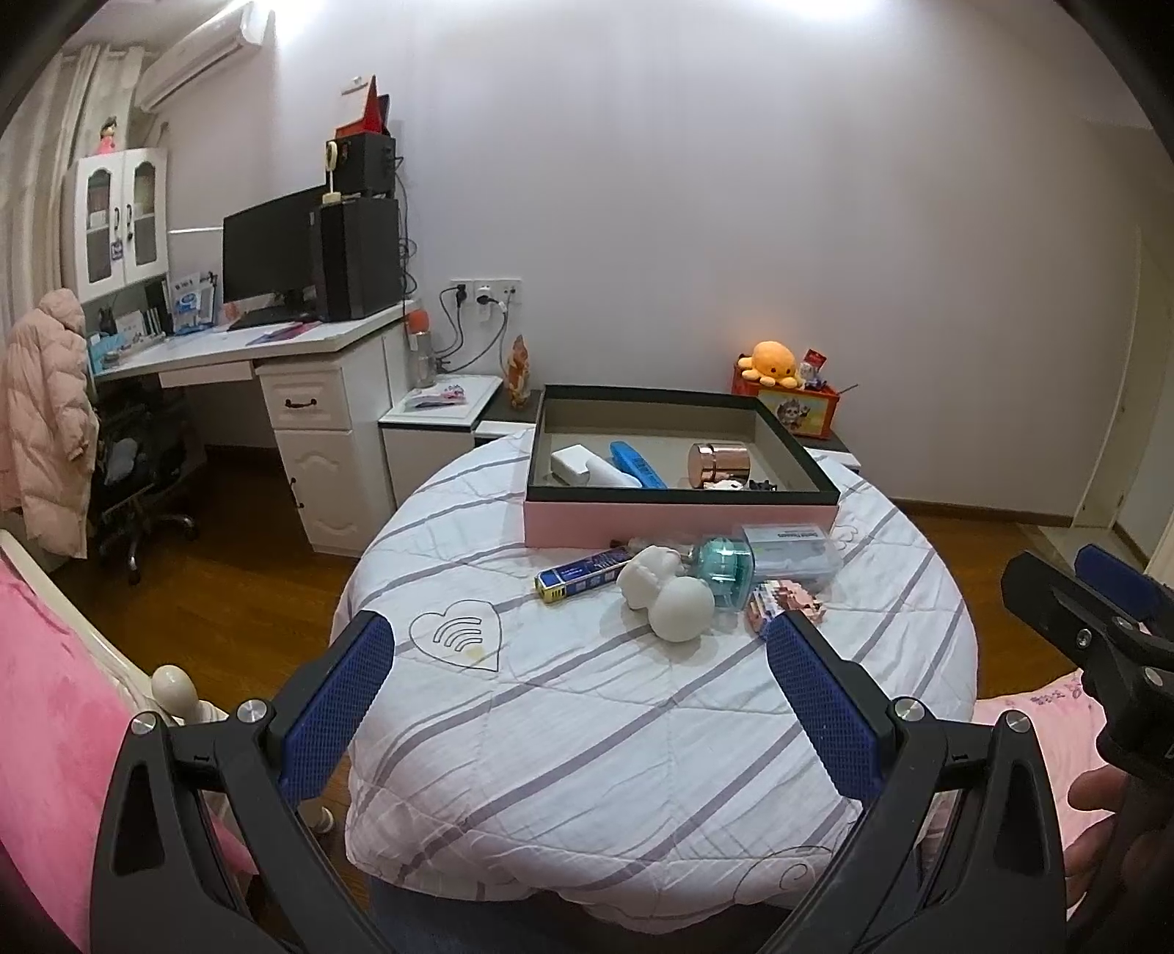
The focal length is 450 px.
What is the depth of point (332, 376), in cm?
101.6
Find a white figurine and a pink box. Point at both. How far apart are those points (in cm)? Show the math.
White figurine: at (682, 610), depth: about 28.1 cm
Pink box: at (662, 425), depth: about 56.4 cm
Offset in the image plane: about 16.1 cm
Depth offset = 56.4 - 28.1 = 28.3 cm
Distance = sqrt(offset in the image plane^2 + depth offset^2) = sqrt(16.1^2 + 28.3^2) = 32.6 cm
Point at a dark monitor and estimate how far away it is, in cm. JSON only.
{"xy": [266, 240], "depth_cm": 114.7}
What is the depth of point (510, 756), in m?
0.216
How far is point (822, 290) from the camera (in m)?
1.283
